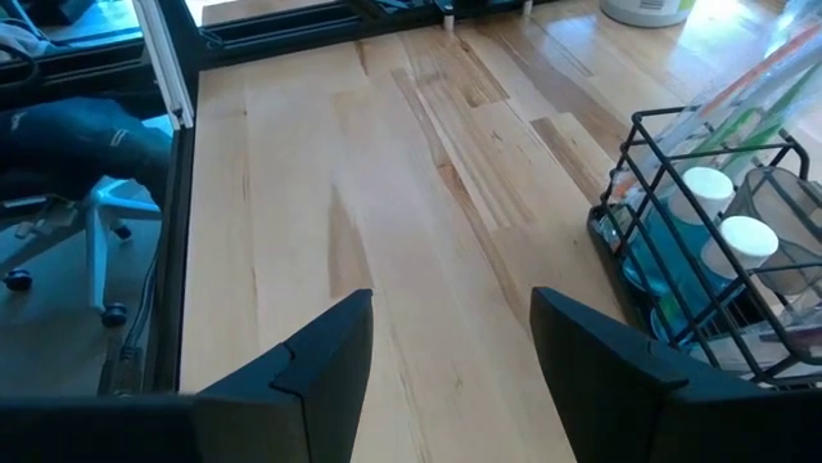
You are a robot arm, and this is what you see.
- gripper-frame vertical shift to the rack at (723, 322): Down 49 mm.
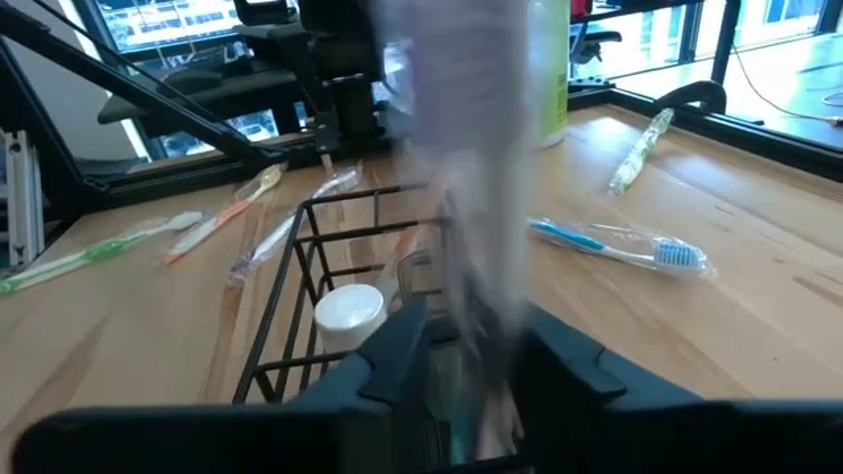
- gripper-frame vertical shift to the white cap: Down 22 mm.
